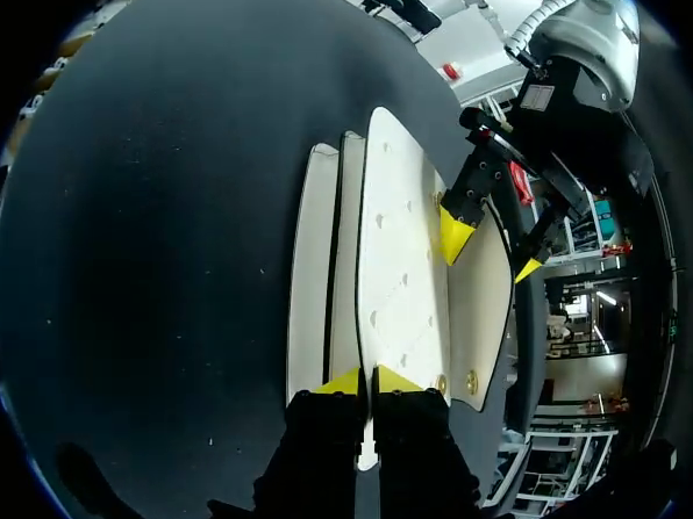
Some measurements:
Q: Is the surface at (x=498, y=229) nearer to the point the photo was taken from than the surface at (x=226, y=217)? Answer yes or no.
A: No.
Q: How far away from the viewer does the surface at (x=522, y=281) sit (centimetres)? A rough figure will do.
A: 79
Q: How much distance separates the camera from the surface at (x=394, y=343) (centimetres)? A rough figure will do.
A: 12
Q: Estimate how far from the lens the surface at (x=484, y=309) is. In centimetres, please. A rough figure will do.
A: 16
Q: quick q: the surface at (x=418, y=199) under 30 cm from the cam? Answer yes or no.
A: Yes.
